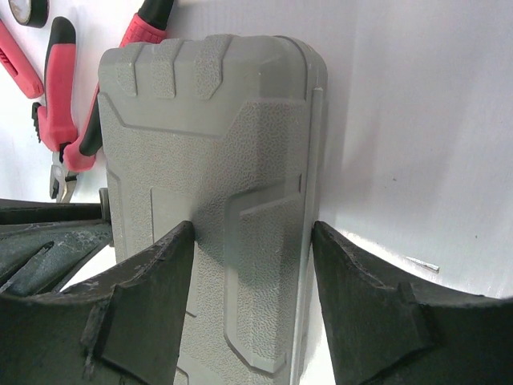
Which way, and how far, should the hand shift sideways to be centered on the pliers at [56, 128]?
a: 16.2 cm left
b: 16.2 cm right
a

How far is the red-handled screwdriver at [148, 24] laterally from where the fingertips are?
a: 6.0 cm left
b: 6.0 cm right
a

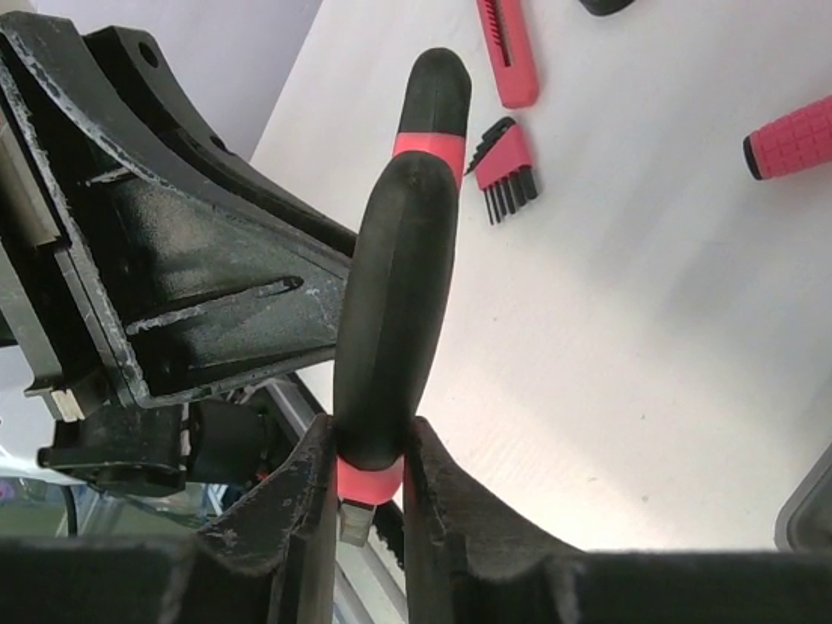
Which way, and how far, should the hand shift sideways to be centered on the screwdriver handle at [813, 136]?
a: 16.0 cm left
b: 16.0 cm right
b

